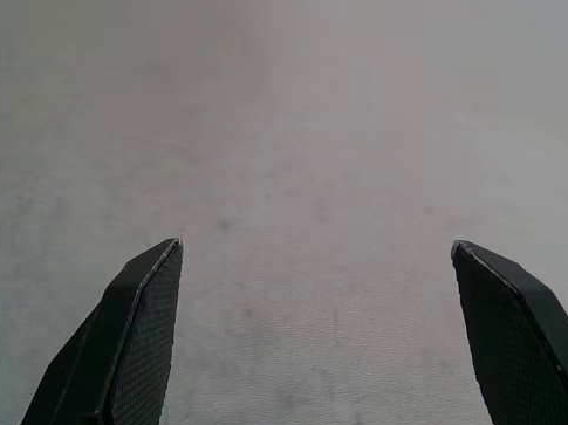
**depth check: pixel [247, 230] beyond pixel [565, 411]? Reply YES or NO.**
YES

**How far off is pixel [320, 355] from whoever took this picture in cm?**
15.4

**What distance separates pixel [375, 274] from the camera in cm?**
17.2

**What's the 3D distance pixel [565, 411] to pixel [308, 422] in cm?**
9.0

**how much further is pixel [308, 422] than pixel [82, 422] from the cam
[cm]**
8.3

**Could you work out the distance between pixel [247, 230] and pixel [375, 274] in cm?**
5.1

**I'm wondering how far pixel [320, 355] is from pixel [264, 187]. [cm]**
7.1

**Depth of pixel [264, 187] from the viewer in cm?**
19.1

